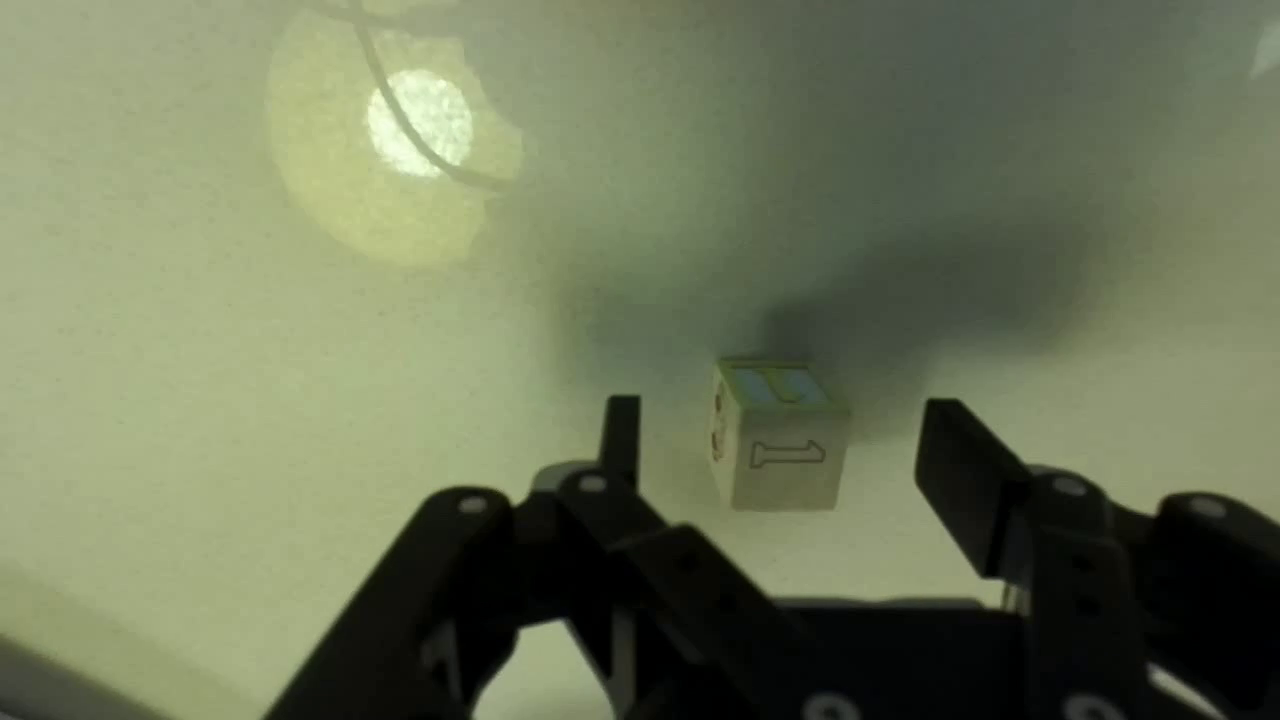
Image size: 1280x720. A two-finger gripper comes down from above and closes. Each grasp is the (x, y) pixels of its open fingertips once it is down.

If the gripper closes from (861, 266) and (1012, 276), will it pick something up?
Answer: No

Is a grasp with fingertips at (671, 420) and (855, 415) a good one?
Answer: Yes

